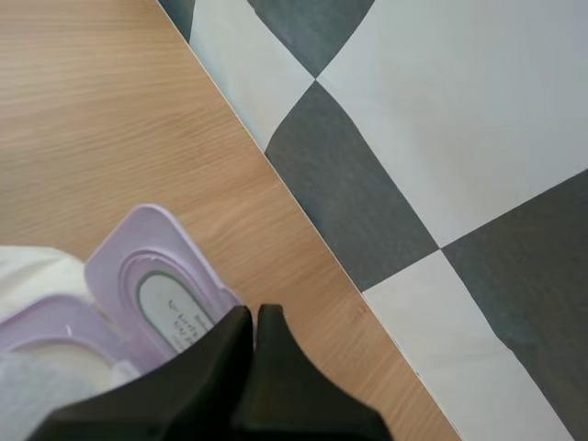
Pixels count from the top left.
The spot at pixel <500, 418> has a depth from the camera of 10.6 inches.
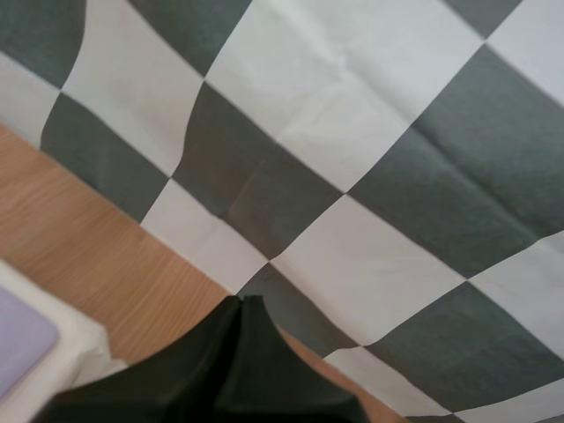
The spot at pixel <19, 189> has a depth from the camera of 14.9 inches.
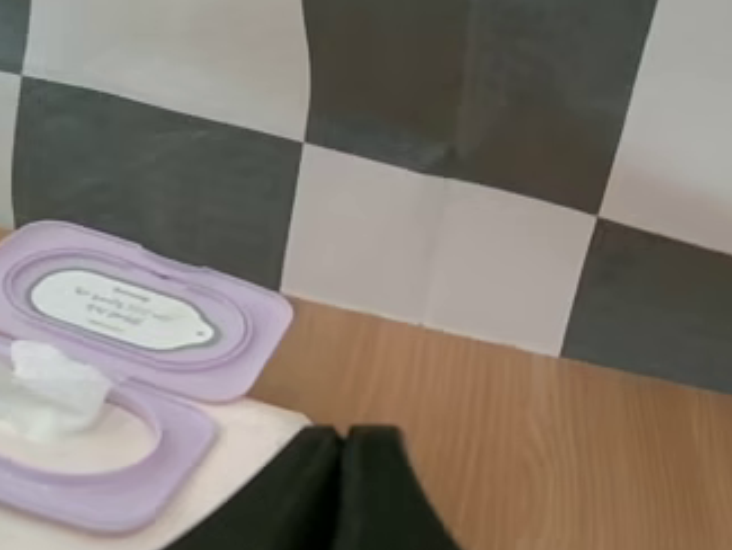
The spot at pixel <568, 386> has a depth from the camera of 17.8 inches.
